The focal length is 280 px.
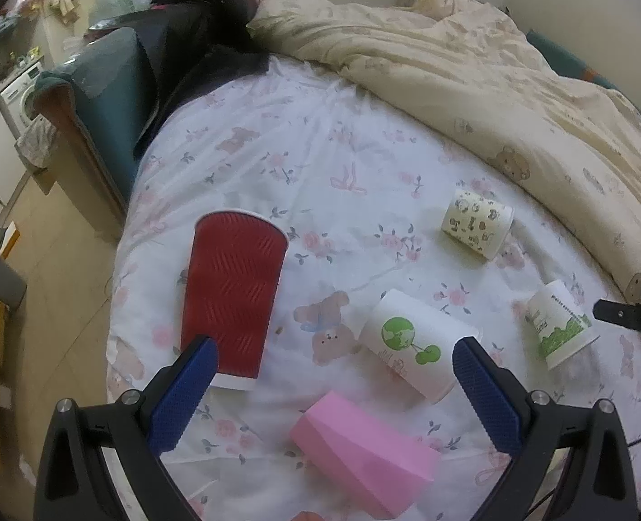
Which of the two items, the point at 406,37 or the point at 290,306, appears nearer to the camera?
the point at 290,306

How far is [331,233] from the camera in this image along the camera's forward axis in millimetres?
289

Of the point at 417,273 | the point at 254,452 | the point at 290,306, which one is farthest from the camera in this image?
the point at 417,273

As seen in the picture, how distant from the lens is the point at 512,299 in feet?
0.844

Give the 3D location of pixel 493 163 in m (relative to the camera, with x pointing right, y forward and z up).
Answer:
(0.262, 0.345, 0.147)

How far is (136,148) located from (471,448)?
21.39 inches

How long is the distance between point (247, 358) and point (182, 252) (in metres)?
0.137

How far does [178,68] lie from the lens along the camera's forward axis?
41.1cm

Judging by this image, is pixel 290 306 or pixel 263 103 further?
pixel 263 103

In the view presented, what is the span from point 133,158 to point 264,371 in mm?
343

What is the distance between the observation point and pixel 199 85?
44.6 cm

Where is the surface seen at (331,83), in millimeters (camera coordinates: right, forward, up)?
(19, 477, 353)

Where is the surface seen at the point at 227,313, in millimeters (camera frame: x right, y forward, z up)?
(-65, 186, -37)

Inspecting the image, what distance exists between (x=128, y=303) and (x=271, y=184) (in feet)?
0.678

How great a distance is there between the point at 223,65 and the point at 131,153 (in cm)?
39.0

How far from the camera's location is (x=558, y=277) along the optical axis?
256mm

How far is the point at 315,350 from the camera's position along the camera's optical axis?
0.228 meters

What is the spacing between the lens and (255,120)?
0.385 metres

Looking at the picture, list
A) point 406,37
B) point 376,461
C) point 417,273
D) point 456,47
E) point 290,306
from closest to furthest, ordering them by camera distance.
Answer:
point 376,461
point 290,306
point 417,273
point 406,37
point 456,47

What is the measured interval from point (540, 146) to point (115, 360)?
1.896ft

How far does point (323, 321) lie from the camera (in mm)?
242

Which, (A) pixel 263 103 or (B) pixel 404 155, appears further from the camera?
(A) pixel 263 103

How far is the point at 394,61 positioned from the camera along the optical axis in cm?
40.8
